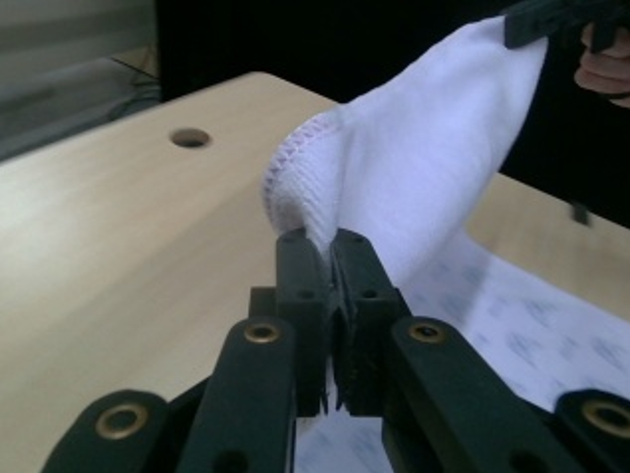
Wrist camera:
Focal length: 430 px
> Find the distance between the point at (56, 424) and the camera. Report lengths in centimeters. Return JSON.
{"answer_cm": 24.7}
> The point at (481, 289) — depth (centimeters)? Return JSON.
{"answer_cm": 41.6}
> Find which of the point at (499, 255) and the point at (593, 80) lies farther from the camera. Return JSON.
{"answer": "point at (499, 255)"}
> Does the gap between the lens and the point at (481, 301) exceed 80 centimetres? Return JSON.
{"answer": false}
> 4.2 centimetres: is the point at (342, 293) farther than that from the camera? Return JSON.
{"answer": true}
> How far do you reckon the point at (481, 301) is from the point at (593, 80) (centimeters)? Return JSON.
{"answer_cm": 20.7}
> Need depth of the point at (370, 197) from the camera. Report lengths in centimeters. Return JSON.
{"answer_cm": 17.1}
